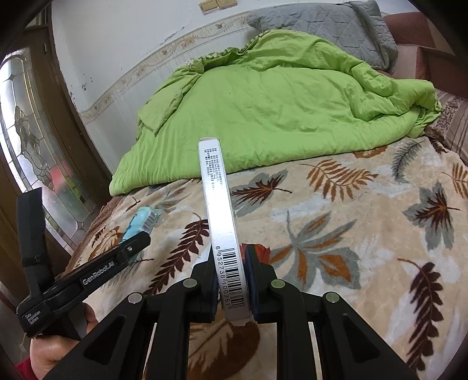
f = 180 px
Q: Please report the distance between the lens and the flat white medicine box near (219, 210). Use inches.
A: Around 3.9 inches.
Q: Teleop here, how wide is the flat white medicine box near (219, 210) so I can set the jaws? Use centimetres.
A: roughly 1.5 centimetres
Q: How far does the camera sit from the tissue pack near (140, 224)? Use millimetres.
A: It's roughly 198 millimetres from the lens.
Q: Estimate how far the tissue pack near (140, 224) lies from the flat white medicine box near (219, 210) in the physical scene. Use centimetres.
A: It comes to 14.4 centimetres.
